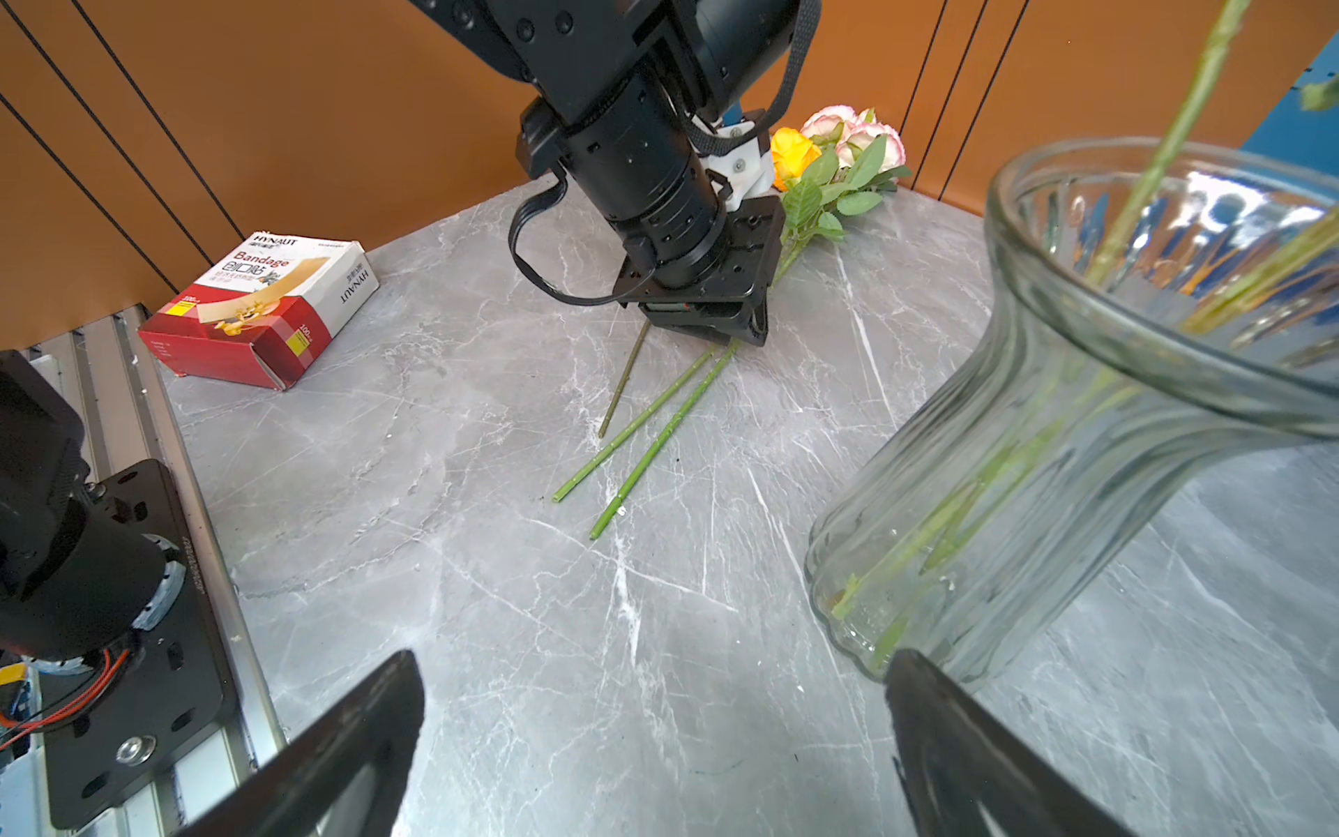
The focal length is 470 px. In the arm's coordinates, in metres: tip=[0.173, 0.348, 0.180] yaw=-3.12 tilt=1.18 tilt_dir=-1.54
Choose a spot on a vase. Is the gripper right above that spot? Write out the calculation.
Vase: at (1090, 405)
Spot straight below the gripper: (661, 769)
Offset right in the picture ≈ 0.107 m
Offset up in the picture ≈ 0.049 m
Picture right, in the arm's axes = (cos(yaw), sin(yaw)) = (cos(-3.12), sin(-3.12)) = (-1.000, -0.022)
Picture up, in the arm's axes = (-sin(yaw), cos(yaw)) = (0.022, -1.000)
Move = offset right × picture right + offset up × picture up = 0.107 × (-1.000, -0.022) + 0.049 × (0.022, -1.000) = (-0.106, -0.051) m
New position = tip + move = (0.173, 0.348) + (-0.106, -0.051) = (0.067, 0.297) m
Length of the move = √((-0.106)² + (-0.051)²) = 0.118 m
Lined up (within 0.02 m)? 0.118 ≥ 0.02, so no
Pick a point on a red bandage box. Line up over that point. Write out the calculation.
Red bandage box: at (248, 326)
Spot straight below the gripper: (661, 769)
Offset right in the picture ≈ -0.307 m
Offset up in the picture ≈ 0.256 m
Picture right, in the arm's axes = (cos(yaw), sin(yaw)) = (cos(-3.12), sin(-3.12)) = (-1.000, -0.022)
Picture up, in the arm's axes = (-sin(yaw), cos(yaw)) = (0.022, -1.000)
Move = offset right × picture right + offset up × picture up = -0.307 × (-1.000, -0.022) + 0.256 × (0.022, -1.000) = (0.313, -0.249) m
New position = tip + move = (0.173, 0.348) + (0.313, -0.249) = (0.486, 0.099) m
Length of the move = √(0.313² + (-0.249)²) = 0.400 m
Lined up before the move (within 0.02 m)? 0.400 ≥ 0.02, so no
